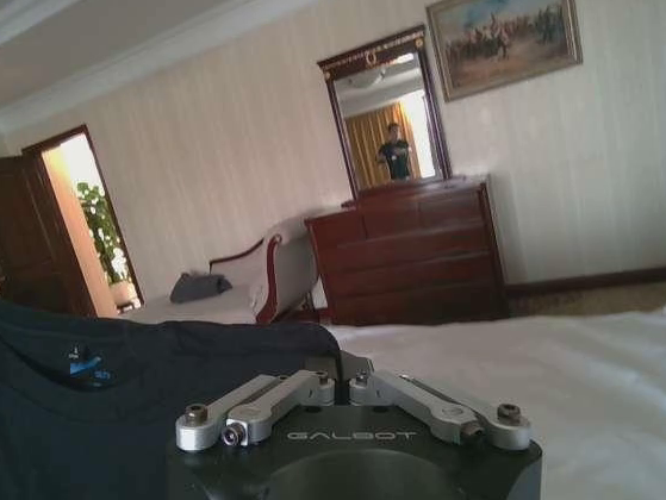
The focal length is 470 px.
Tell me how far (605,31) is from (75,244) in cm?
476.6

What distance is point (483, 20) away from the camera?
289.9 centimetres

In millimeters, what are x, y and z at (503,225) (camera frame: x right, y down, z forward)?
(1133, -160, 3166)

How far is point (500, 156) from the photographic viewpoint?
120.86 inches

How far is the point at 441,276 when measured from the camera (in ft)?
9.52

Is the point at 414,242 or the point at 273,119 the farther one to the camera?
the point at 273,119

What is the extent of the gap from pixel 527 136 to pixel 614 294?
3.628ft

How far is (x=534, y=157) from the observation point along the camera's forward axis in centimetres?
300.9

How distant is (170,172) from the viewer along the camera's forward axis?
13.037 feet

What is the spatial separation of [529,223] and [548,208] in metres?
0.14

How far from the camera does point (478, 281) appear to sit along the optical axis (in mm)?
2827

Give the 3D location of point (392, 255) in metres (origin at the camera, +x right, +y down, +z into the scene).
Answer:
(0.374, 0.037, 2.984)

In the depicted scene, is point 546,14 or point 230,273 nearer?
point 546,14

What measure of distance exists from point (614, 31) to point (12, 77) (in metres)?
4.28

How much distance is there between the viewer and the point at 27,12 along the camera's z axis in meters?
2.83

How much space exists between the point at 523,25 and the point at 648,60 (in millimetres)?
703

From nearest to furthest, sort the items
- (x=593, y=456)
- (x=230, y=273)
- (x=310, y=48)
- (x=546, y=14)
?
(x=593, y=456)
(x=546, y=14)
(x=310, y=48)
(x=230, y=273)

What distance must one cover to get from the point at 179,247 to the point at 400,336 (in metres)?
3.16

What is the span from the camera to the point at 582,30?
2756mm

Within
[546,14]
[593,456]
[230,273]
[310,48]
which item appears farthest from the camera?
[230,273]

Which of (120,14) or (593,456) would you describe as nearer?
(593,456)

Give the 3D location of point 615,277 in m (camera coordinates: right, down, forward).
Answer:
(1.779, 0.179, 3.004)

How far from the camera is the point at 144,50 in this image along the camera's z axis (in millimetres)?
3747
